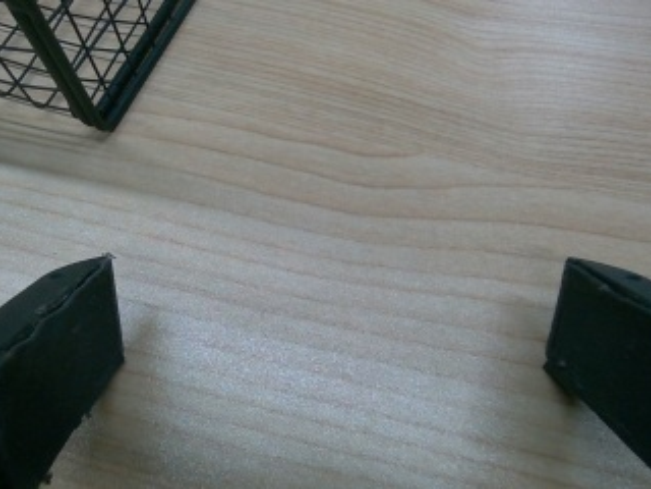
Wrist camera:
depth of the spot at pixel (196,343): 3.7 in.
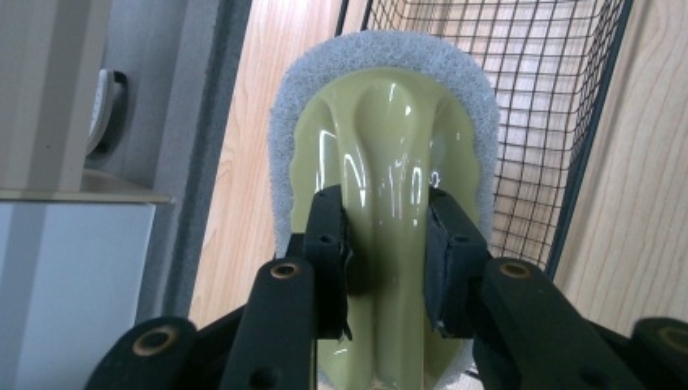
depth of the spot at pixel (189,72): 53.4 in.
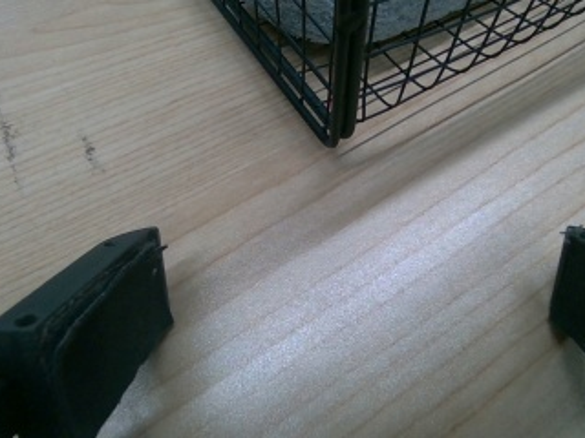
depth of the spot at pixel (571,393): 3.4 in.
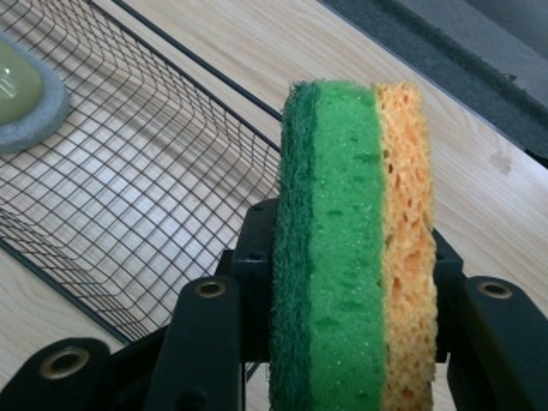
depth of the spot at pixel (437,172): 13.7 in.
